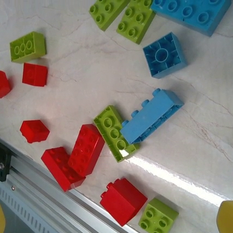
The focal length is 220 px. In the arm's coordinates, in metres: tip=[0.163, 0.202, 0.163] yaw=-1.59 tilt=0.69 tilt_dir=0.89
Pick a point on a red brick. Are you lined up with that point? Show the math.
Red brick: pixel (122, 200)
Going straight down, the gripper lands at: (192, 157)
Error right in the picture: about -0.066 m
Error up in the picture: about -0.049 m
Picture right, in the arm's axes = (cos(yaw), sin(yaw)) = (cos(-1.59), sin(-1.59)) = (-0.019, -1.000)
Picture up, in the arm's axes = (-sin(yaw), cos(yaw)) = (1.000, -0.019)
Move = error right * picture right + error up * picture up = -0.066 * (-0.019, -1.000) + (-0.049) * (1.000, -0.019) = (-0.048, 0.067) m
Target = tip + move = (0.163, 0.202) + (-0.048, 0.067) = (0.115, 0.269) m
Length of the move = sqrt((-0.048)^2 + 0.067^2) = 0.082 m
Lined up (within 0.02 m)? 0.082 >= 0.02, so no
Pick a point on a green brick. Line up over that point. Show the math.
Green brick: pixel (158, 218)
Going straight down, the gripper lands at: (192, 157)
Error right in the picture: about -0.029 m
Error up in the picture: about -0.066 m
Picture right, in the arm's axes = (cos(yaw), sin(yaw)) = (cos(-1.59), sin(-1.59)) = (-0.019, -1.000)
Picture up, in the arm's axes = (-sin(yaw), cos(yaw)) = (1.000, -0.019)
Move = error right * picture right + error up * picture up = -0.029 * (-0.019, -1.000) + (-0.066) * (1.000, -0.019) = (-0.065, 0.030) m
Target = tip + move = (0.163, 0.202) + (-0.065, 0.030) = (0.098, 0.232) m
Length of the move = sqrt((-0.065)^2 + 0.030^2) = 0.072 m
Lined up to begin with (within 0.02 m)? 0.072 >= 0.02, so no
